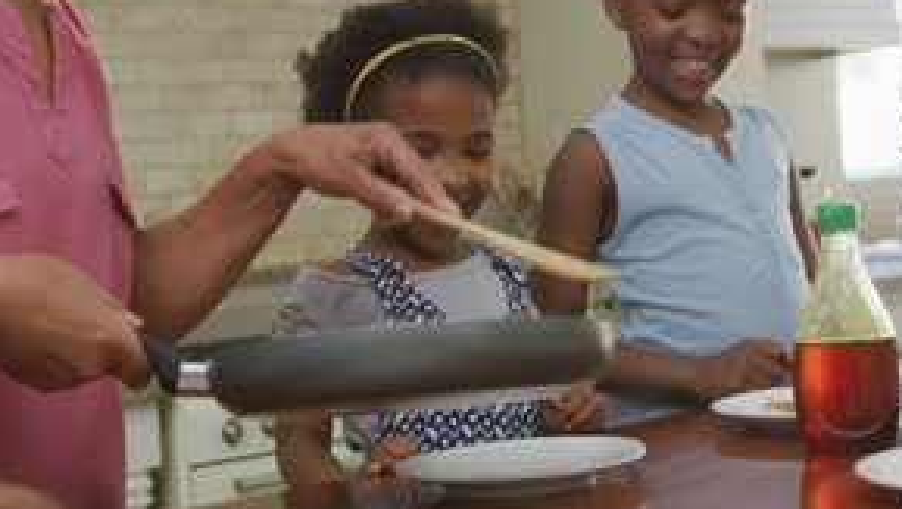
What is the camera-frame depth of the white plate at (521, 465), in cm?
108.1
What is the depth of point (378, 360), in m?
0.83
